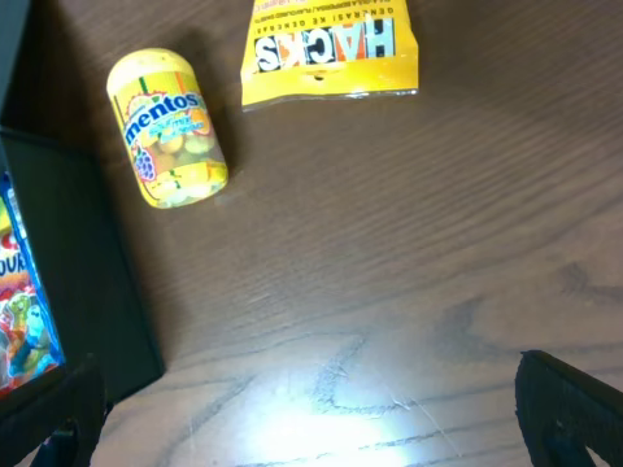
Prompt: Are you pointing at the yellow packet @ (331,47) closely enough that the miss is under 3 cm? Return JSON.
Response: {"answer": false}

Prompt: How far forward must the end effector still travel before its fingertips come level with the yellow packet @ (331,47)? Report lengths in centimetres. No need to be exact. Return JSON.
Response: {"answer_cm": 21}

